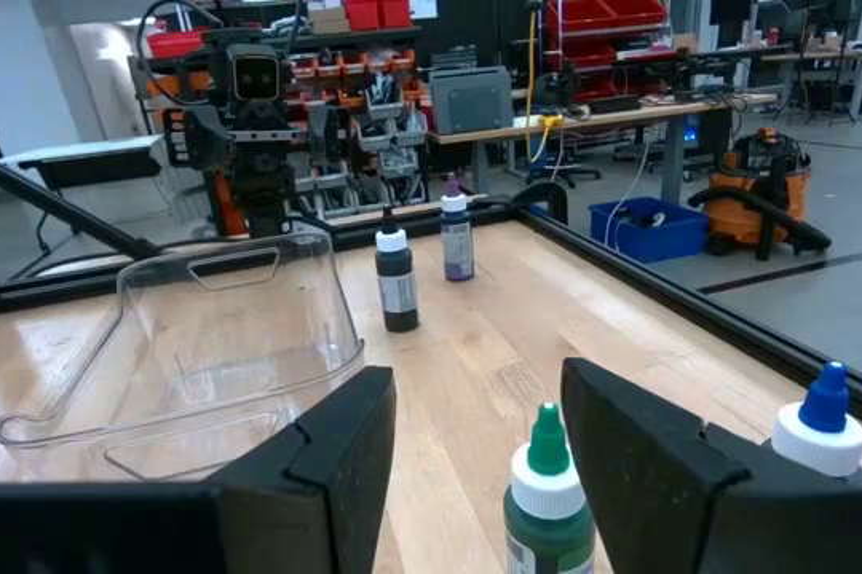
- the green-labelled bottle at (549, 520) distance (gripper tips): 3.7 in
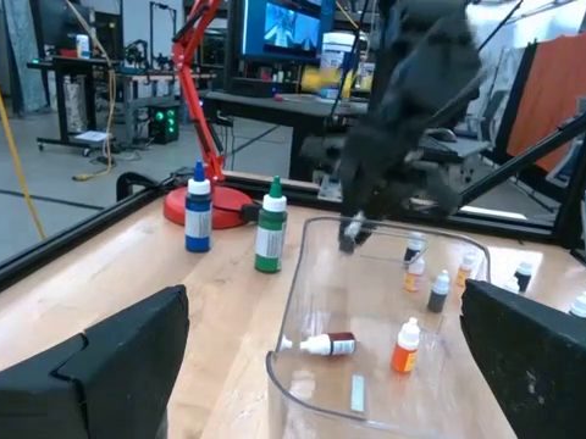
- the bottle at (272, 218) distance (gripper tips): 14.0 in
